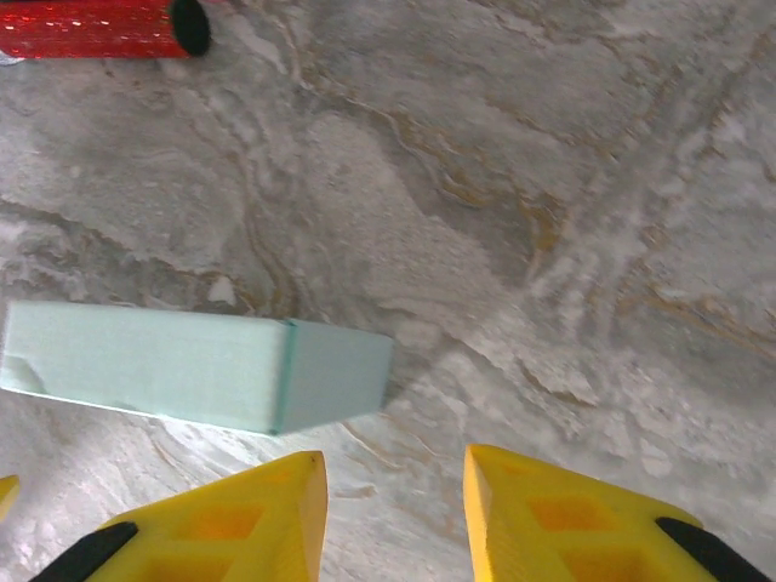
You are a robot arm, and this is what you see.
[INFO] end effector lateral offset to the red glitter handle (centimeters; count right as positive): -26.0
[INFO] the red glitter handle distance along gripper axis (centimeters): 33.0
[INFO] Cam view up-or-down from the tool axis for the red glitter handle: up
